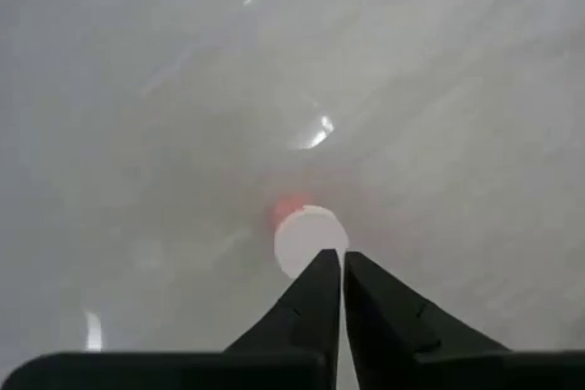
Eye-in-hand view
Advance the TCP 3cm along its approach direction: would it remain short of the white-capped bottle at [308, 238]? -> yes
